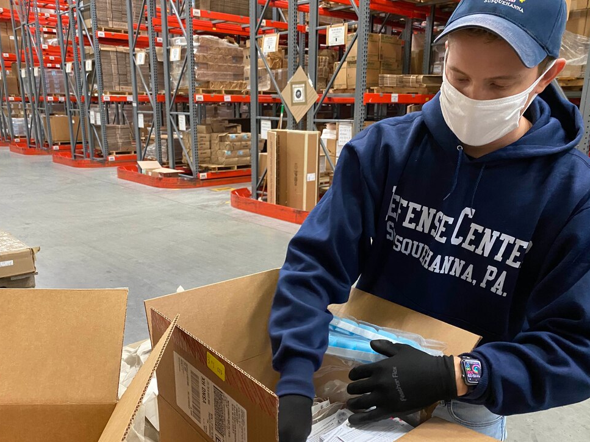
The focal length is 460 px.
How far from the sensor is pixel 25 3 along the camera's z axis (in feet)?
35.2

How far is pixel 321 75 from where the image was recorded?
711 centimetres

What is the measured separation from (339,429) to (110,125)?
10.0 m

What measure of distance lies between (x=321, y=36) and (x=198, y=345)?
827 centimetres

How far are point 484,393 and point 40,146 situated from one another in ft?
43.1

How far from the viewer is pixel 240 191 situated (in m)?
6.51

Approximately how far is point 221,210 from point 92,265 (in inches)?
86.6

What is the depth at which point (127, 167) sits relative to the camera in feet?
28.8

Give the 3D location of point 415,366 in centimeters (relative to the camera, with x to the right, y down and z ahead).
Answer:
(25, 31, 99)

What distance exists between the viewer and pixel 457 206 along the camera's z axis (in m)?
1.21

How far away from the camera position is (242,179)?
8.04 metres

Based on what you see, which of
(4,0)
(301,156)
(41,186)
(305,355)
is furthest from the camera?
(4,0)

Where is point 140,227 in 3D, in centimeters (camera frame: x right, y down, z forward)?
(-166, 7, 495)

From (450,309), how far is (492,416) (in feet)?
0.90

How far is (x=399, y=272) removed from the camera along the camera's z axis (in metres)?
1.33

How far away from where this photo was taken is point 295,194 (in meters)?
5.30

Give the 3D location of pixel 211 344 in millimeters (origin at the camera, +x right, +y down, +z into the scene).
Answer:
(-210, 311, 1158)

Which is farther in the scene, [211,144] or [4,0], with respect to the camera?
[4,0]

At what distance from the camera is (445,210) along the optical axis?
123cm

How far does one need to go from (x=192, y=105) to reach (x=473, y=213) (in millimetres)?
6425

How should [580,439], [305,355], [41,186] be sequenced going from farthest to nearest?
[41,186] > [580,439] > [305,355]

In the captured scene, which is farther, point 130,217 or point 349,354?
point 130,217

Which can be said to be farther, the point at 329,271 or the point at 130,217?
the point at 130,217
